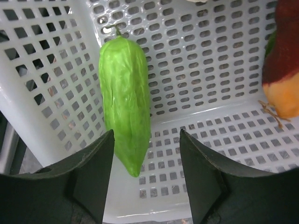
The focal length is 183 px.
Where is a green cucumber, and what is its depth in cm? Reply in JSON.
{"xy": [124, 93], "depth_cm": 15.2}
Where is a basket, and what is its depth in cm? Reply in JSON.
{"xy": [210, 70], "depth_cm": 19.9}
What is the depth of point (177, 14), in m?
0.174
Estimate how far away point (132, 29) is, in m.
0.180
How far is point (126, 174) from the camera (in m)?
0.175
